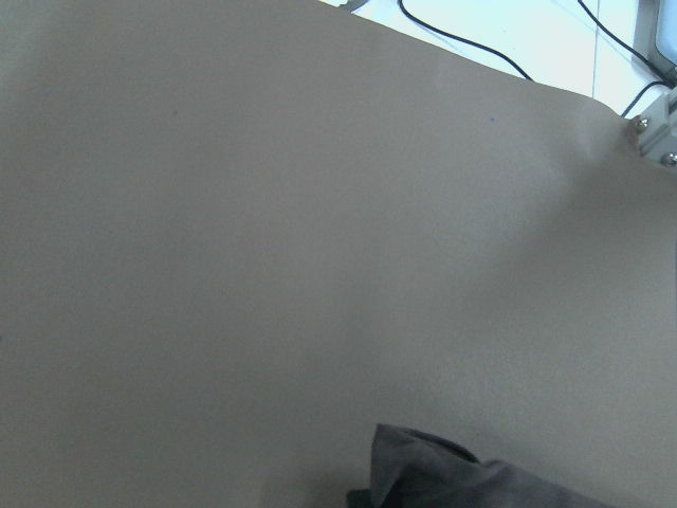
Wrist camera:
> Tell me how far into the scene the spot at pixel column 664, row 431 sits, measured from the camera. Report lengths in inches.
About 8.7 inches
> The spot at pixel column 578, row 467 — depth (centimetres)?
About 20.7 centimetres
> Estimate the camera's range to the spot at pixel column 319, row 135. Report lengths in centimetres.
About 25.6 centimetres
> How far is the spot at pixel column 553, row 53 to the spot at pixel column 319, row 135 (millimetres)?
About 358 millimetres
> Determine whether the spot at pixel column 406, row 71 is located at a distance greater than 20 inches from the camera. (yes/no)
No
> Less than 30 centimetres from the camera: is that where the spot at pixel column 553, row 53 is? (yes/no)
No
